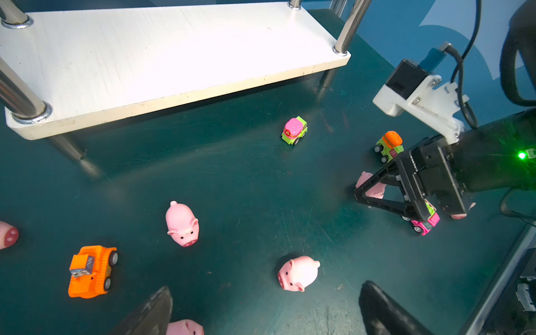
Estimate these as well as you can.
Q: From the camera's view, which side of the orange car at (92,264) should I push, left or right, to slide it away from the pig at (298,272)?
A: right
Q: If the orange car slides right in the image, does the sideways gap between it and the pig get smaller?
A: yes
